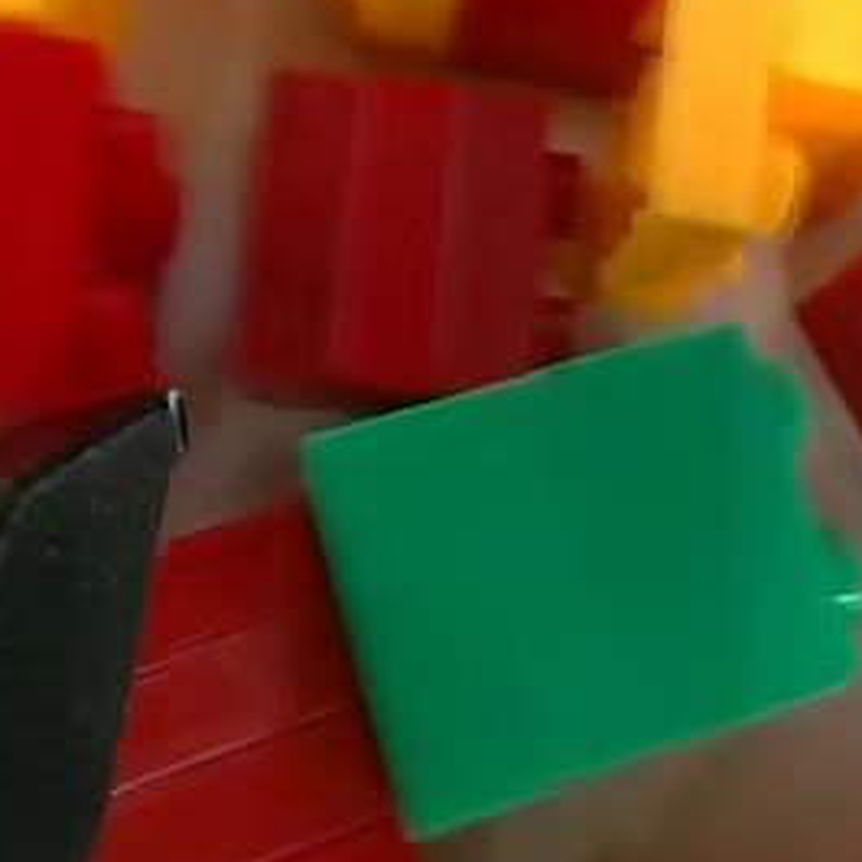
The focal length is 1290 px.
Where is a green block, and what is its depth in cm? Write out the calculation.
Pixel: (590, 574)
Opposite edges: (351, 642), (804, 497)
Apparent size = √((804 - 351)² + (642 - 497)²) = 476 px
True size ≈ 3.7 cm
Distance from the camera = focal length · true size / apparent size = 1290 · 3.7 / 476 = 10.0 cm
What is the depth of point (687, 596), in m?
0.100
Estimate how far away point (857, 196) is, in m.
0.126
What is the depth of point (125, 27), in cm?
12.3
